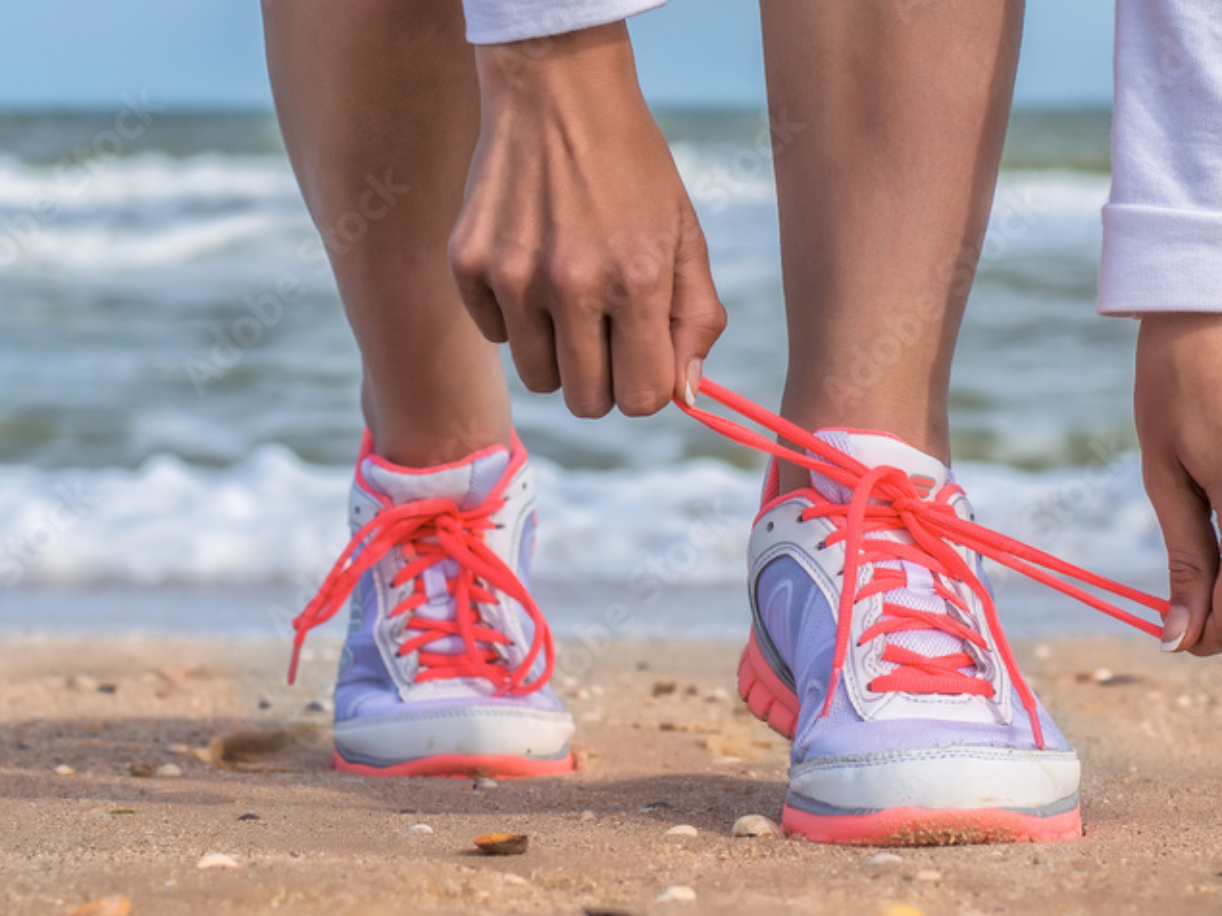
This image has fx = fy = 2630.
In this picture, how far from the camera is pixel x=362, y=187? 112.8 cm
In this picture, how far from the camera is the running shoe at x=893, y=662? 95.9 cm
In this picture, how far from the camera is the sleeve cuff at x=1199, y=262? 89.1 cm
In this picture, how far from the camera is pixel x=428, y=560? 118.0 cm
